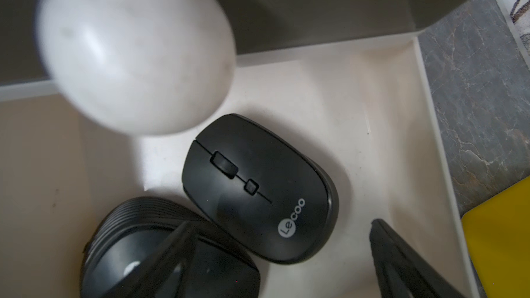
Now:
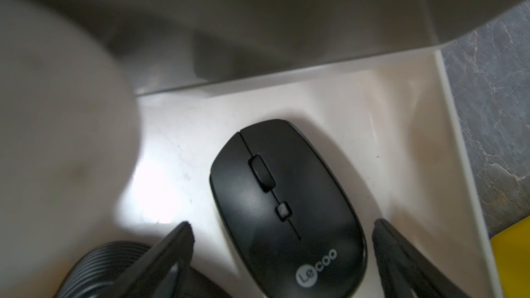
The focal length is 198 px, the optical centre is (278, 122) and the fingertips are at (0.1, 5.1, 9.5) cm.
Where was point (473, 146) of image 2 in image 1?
[449, 134]
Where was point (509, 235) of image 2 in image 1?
[479, 212]
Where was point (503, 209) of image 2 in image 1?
[474, 189]
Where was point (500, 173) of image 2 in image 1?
[472, 158]
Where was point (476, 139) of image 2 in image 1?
[452, 128]
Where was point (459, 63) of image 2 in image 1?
[438, 60]
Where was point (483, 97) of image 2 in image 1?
[459, 91]
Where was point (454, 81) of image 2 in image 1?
[434, 77]
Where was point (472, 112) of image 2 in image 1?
[449, 104]
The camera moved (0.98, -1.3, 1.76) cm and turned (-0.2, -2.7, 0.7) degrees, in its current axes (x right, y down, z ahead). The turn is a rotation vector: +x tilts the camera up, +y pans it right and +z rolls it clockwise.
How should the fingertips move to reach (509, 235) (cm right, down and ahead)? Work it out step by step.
In image 1: (479, 212)
Lens distortion: small
Corrected for the turn = (479, 212) rotated by (0.2, 2.7, -0.7) degrees = (500, 213)
Parallax in y = 213 - 235 = -22 px
Pixels from centre = 213 - 122 = 91 px
Depth = (focal length × move down - pixels from centre × move ahead) / parallax = (198 × (-1.3) - 91 × 1.76) / (-22) = (-257.4 - 160.16) / (-22) = -417.56 / (-22) = 19.0 cm
Right of the camera ≈ 22.2 cm
Down from the camera ≈ 10.2 cm
Offset = (right, down, depth) - fingertips = (22.2, 10.2, 19.0) - (0.1, 5.1, 9.5) = (22.1, 5.1, 9.5) cm
If I closed now, would that point be between the fingertips? no
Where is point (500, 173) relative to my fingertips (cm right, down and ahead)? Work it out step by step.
In image 1: (472, 158)
Lens distortion: small
Corrected for the turn = (472, 158) rotated by (0.2, 2.7, -0.7) degrees = (492, 157)
Parallax in y = 157 - 173 = -16 px
Pixels from centre = 157 - 122 = 35 px
Depth = (focal length × move down - pixels from centre × move ahead) / parallax = (198 × (-1.3) - 35 × 1.76) / (-16) = (-257.4 - 61.6) / (-16) = -319 / (-16) = 19.9 cm
Right of the camera ≈ 22.3 cm
Down from the camera ≈ 4.8 cm
Offset = (right, down, depth) - fingertips = (22.3, 4.8, 19.9) - (0.1, 5.1, 9.5) = (22.2, -0.3, 10.4) cm
If I closed now, would that point be between the fingertips? no
